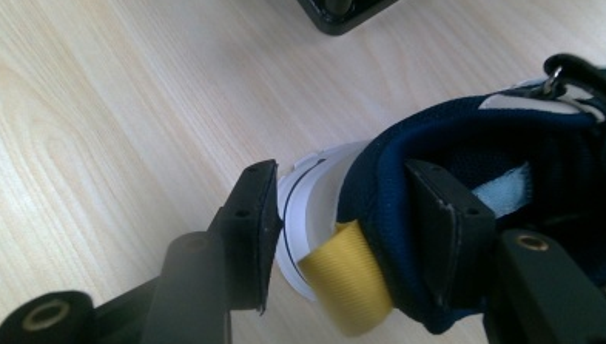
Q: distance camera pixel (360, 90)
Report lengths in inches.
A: It's about 7.6 in away.
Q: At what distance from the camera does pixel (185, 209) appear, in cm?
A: Its depth is about 18.3 cm.
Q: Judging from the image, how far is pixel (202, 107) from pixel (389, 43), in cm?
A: They're about 11.5 cm apart.
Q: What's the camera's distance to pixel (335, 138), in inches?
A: Roughly 7.5 in from the viewpoint.
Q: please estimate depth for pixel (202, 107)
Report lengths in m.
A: About 0.190 m.
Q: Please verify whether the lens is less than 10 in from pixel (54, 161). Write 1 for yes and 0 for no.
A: 1
